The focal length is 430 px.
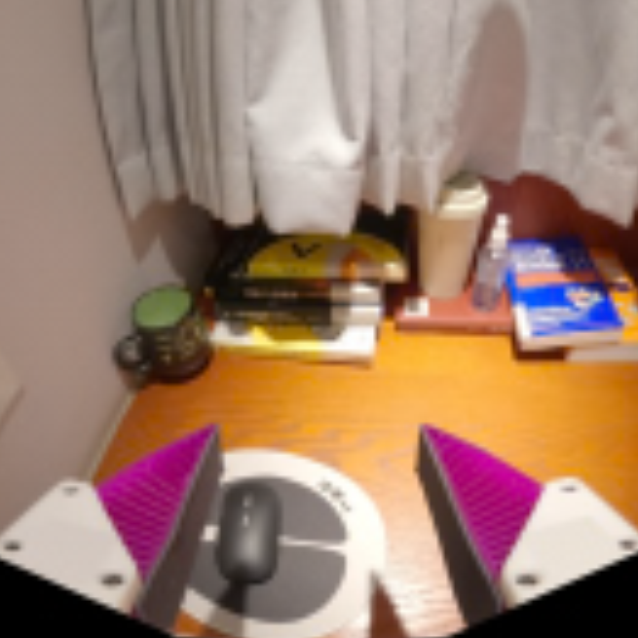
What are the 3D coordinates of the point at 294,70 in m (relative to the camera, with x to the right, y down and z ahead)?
(-0.022, -0.225, 0.342)

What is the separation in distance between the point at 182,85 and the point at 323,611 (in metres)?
0.536

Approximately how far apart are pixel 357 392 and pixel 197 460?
384 mm

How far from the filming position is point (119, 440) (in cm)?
46.5

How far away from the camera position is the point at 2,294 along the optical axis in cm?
29.4

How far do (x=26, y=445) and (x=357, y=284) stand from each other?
1.391 ft

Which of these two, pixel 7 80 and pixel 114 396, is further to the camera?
pixel 114 396

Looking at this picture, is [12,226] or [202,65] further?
[202,65]

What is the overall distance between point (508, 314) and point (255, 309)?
1.113 feet

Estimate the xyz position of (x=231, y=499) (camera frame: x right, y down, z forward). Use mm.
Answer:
(-82, 174, 375)

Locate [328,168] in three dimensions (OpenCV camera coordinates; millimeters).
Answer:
(9, -136, 369)

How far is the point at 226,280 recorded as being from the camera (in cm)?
57.2

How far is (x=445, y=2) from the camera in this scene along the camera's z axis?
0.289 meters

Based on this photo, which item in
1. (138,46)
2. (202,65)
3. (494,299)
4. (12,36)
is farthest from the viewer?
(494,299)

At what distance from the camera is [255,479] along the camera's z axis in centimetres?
42.2

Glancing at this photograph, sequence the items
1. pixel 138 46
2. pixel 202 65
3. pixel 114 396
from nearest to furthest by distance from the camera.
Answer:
pixel 202 65, pixel 138 46, pixel 114 396

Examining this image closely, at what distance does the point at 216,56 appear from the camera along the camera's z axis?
1.054 ft

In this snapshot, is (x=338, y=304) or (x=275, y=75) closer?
(x=275, y=75)

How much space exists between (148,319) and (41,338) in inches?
5.74

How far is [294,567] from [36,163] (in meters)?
0.443

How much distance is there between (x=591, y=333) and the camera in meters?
0.449

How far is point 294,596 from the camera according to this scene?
1.066 ft

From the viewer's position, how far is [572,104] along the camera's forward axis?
421 mm
